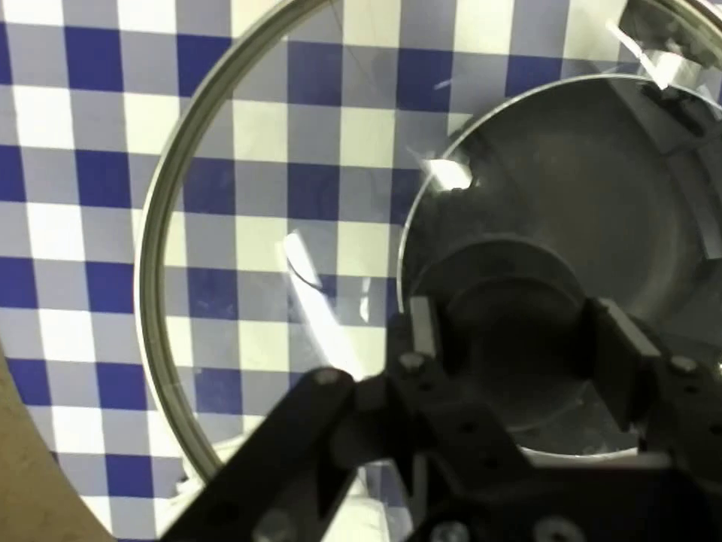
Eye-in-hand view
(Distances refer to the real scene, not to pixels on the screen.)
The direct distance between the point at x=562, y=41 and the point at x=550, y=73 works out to 2.4 cm.
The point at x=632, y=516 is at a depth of 8.2 cm.
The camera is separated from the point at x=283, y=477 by 9.1 cm.
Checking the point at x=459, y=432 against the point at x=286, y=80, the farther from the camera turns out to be the point at x=286, y=80.
